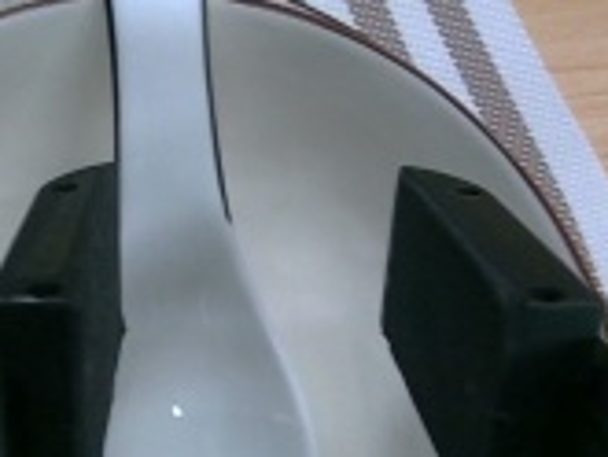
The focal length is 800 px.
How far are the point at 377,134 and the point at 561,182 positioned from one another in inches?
3.99

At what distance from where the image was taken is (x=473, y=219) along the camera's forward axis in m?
0.09

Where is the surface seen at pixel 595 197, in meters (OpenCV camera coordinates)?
(0.073, -0.008, 0.216)

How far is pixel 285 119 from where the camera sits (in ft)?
0.42

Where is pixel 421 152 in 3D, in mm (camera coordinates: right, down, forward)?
(18, -12, 128)

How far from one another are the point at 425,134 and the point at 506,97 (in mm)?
104

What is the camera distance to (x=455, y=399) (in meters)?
0.09

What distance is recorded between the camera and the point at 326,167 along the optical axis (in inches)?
5.28

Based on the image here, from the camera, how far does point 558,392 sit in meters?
0.08

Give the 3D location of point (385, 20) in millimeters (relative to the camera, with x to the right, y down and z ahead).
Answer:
(21, -57, 223)

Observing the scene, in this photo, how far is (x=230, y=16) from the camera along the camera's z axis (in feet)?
0.39

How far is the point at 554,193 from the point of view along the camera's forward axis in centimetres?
21.4

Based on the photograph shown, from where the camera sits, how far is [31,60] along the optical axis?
11.3 cm

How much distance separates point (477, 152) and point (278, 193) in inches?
1.52

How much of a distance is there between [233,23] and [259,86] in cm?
1.1

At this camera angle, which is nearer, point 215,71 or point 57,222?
point 57,222

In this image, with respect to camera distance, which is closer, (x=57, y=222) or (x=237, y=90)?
(x=57, y=222)

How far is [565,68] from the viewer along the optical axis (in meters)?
0.23

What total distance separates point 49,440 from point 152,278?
0.04 m

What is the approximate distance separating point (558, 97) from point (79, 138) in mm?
148

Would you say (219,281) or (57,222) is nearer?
(57,222)
